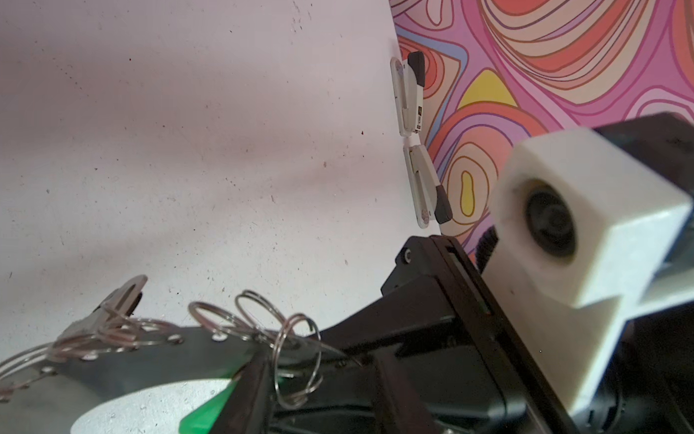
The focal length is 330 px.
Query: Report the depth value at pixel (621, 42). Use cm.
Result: 55.2
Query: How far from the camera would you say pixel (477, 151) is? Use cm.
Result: 72.6
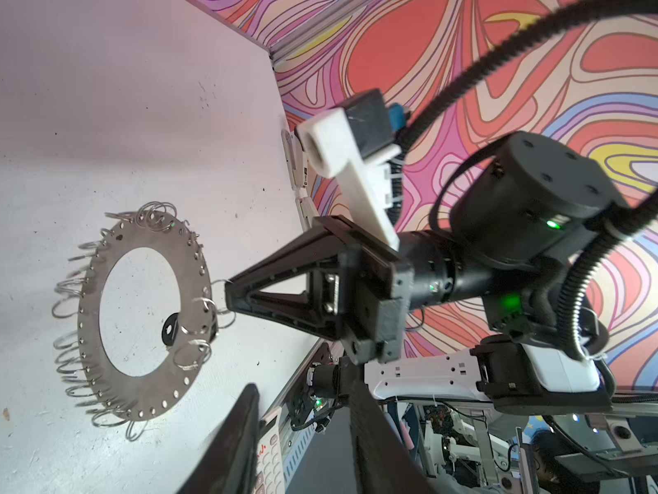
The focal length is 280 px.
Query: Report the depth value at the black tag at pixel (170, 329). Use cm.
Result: 34.7
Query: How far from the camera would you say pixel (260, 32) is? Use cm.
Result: 70.1
